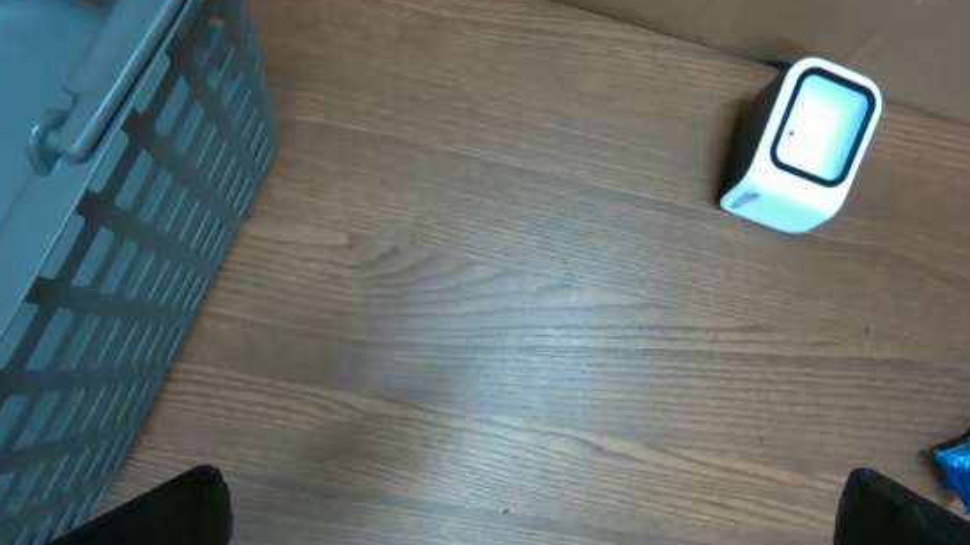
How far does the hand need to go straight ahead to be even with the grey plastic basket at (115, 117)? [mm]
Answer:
126 mm
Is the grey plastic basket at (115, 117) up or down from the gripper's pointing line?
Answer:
up
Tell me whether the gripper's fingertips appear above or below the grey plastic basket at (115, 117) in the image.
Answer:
below
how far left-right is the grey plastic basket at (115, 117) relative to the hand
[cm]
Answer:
13.6 cm left
